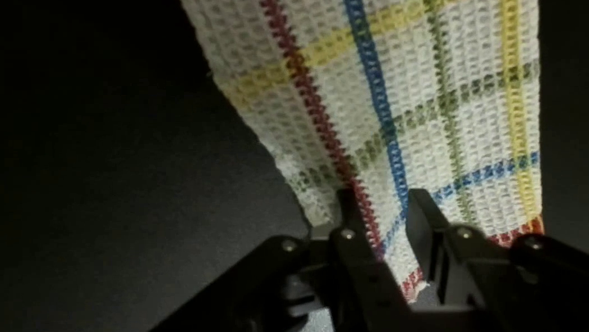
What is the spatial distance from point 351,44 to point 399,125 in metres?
0.041

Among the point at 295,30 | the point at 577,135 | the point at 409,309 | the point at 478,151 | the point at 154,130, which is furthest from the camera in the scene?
the point at 577,135

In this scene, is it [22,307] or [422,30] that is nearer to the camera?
[422,30]

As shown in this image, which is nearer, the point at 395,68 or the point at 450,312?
the point at 450,312

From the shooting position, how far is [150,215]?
0.169 metres

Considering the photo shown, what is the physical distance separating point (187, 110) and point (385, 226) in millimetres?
93

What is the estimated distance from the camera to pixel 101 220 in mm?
166

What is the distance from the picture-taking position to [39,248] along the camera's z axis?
165mm

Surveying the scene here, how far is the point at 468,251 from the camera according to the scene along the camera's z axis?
0.114m

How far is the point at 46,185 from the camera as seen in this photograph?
0.156 metres

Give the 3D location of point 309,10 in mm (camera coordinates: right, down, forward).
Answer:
(5, -50, 135)

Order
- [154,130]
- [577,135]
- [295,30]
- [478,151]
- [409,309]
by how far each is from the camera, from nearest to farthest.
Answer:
1. [409,309]
2. [295,30]
3. [154,130]
4. [478,151]
5. [577,135]

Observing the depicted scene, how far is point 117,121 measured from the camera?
0.497 feet

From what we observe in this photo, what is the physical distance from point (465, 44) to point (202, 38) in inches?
3.88

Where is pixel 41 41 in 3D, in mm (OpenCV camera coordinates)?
(-81, -39, 137)

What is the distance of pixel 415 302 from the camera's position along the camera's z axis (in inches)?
8.64

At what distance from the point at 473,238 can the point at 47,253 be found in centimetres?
15.9

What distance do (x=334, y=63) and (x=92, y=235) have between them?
0.381 ft

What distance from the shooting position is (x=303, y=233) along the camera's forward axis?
0.189 m

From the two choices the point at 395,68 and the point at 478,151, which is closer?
the point at 395,68

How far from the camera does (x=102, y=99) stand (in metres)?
0.148

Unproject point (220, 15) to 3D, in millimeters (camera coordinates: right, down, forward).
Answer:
(-23, -47, 132)

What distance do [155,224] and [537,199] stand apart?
0.175 meters
